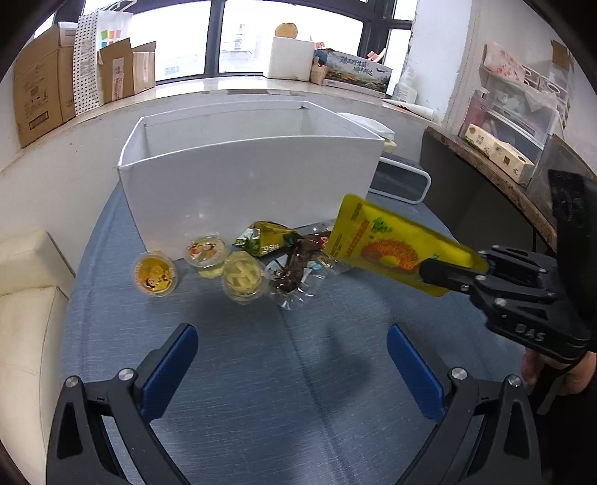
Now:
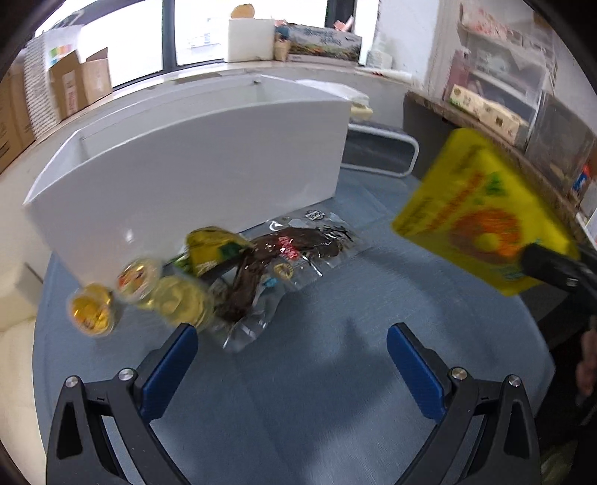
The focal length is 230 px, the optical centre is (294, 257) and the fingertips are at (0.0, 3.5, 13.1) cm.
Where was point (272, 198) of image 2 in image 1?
[313, 207]
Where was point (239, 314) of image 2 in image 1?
[291, 286]
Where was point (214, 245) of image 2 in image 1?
[280, 232]
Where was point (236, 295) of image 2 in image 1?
[288, 274]
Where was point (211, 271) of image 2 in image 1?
[271, 253]
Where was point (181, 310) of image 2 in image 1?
[242, 281]
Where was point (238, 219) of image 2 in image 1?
[288, 219]
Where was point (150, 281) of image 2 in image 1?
[221, 253]
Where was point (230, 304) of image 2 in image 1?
[283, 279]
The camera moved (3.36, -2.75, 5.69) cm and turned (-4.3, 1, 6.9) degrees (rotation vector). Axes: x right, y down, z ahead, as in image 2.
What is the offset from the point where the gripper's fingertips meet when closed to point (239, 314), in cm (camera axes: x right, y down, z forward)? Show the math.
In image 1: (291, 286)
Lens distortion: small
Corrected for the turn = (291, 286) rotated by (4.3, -1, -6.9) degrees = (289, 269)
Parallax in x = 289 − 239 = 50 px
Pixels from centre = 289 − 294 = -5 px
Depth = (focal length × move right − pixels from centre × move ahead) ÷ parallax = (230 × 3.36 − (-5) × 5.69) ÷ 50 = (772.8 − (-28.45)) ÷ 50 = 801.25 ÷ 50 = 16.0 cm
Right of the camera ≈ -4.0 cm
Down from the camera ≈ 4.1 cm
From the fingertips = (right, down, depth) − fingertips = (-4.0, 4.1, 16.0) − (0.0, 3.5, 13.1) = (-4.0, 0.6, 2.9) cm
Would closing now pinch that exact spot? no
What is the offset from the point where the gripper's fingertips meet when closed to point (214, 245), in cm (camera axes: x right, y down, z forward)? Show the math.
In image 1: (280, 232)
Lens distortion: small
Corrected for the turn = (280, 232) rotated by (4.3, -1, -6.9) degrees = (272, 216)
Parallax in x = 272 − 214 = 58 px
Pixels from centre = 272 − 294 = -22 px
Depth = (focal length × move right − pixels from centre × move ahead) ÷ parallax = (230 × 3.36 − (-22) × 5.69) ÷ 58 = (772.8 − (-125.18)) ÷ 58 = 897.98 ÷ 58 = 15.5 cm
Right of the camera ≈ -5.7 cm
Down from the camera ≈ -0.9 cm
From the fingertips = (right, down, depth) − fingertips = (-5.7, -0.9, 15.5) − (0.0, 3.5, 13.1) = (-5.7, -4.4, 2.4) cm
Would closing now pinch that exact spot? no
